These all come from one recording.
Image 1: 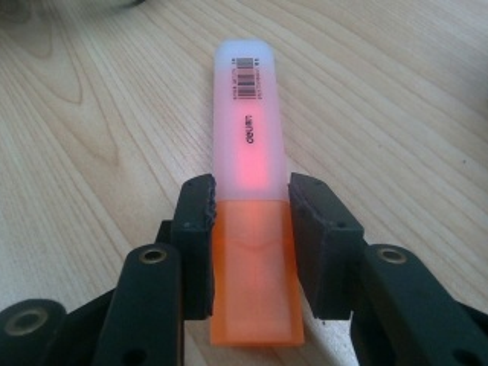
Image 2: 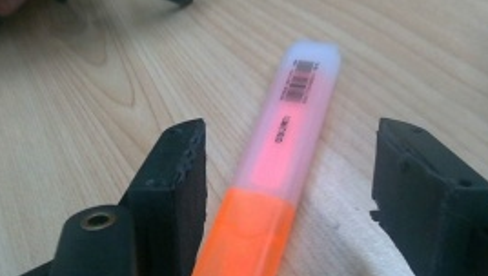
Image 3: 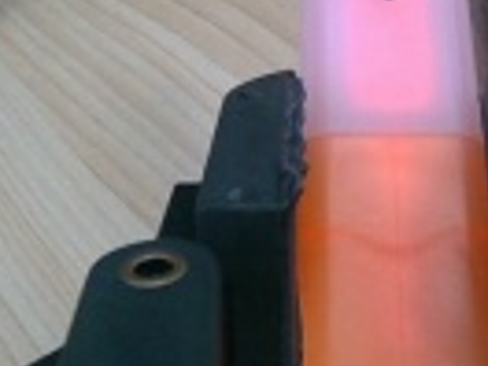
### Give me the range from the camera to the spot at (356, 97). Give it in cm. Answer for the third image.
9.5 centimetres.

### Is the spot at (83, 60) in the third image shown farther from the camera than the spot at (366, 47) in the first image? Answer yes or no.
Yes.

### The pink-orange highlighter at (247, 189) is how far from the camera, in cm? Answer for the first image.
9.5 centimetres.

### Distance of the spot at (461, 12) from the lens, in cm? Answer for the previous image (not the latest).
18.9 centimetres.

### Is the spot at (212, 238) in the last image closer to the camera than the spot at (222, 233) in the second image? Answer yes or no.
Yes.

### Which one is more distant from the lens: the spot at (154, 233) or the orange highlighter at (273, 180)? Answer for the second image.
The orange highlighter at (273, 180).

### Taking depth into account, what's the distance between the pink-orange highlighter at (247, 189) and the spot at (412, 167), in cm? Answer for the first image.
6.9 centimetres.

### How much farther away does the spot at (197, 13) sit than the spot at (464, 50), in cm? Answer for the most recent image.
18.4 centimetres.

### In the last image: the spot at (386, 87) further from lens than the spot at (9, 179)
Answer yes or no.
No.

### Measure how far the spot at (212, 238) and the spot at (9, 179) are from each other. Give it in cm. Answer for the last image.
18.8 centimetres.

